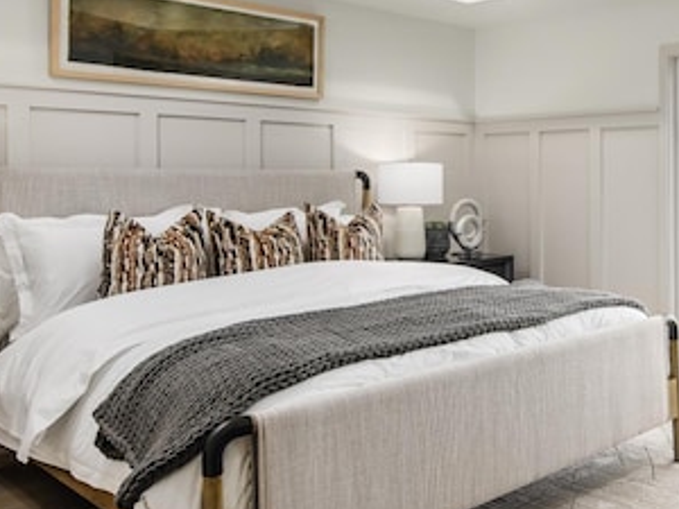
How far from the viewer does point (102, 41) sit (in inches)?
169

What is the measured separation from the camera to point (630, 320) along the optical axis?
3.36 meters

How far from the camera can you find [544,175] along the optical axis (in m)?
5.62

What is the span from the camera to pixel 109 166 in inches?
171

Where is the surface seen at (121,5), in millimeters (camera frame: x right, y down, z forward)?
(-1010, -1176, 4356)

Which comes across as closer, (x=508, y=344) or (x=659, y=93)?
(x=508, y=344)

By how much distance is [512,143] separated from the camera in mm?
5817

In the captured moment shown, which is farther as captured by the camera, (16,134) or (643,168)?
(643,168)

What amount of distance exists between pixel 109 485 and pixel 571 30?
410cm

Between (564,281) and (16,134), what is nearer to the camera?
(16,134)

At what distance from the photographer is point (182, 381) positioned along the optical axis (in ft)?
8.05

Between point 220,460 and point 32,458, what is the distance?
124 centimetres

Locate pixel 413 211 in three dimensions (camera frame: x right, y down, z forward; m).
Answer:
(0.45, -0.26, 5.21)

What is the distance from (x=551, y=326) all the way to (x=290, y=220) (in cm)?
160

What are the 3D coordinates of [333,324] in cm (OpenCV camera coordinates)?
(-1, 24, 295)

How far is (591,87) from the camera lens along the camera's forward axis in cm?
530

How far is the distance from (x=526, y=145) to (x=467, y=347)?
321cm

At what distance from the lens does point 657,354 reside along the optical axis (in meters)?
3.38

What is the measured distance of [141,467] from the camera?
7.41 feet

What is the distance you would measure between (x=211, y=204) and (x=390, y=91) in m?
1.62

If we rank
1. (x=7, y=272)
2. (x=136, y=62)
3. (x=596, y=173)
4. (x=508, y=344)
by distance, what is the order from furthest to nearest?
(x=596, y=173) → (x=136, y=62) → (x=7, y=272) → (x=508, y=344)

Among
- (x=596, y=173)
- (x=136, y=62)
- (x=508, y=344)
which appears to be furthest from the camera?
(x=596, y=173)

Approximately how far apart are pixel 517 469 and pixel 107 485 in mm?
1277
